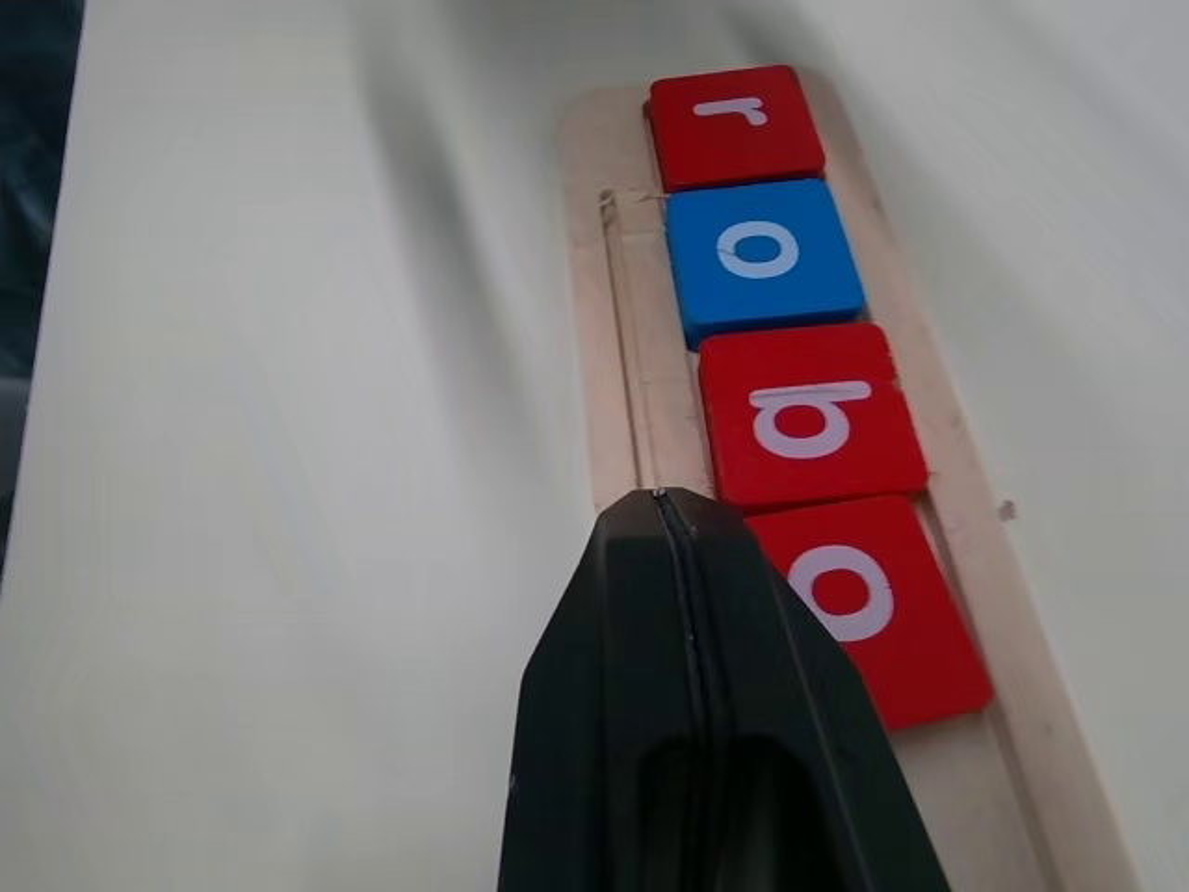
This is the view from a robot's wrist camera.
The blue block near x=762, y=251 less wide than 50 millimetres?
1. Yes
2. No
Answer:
1
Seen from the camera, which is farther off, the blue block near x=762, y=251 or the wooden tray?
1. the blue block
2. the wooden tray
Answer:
1
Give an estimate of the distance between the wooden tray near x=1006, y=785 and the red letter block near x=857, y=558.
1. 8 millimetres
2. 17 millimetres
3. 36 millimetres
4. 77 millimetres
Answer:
3
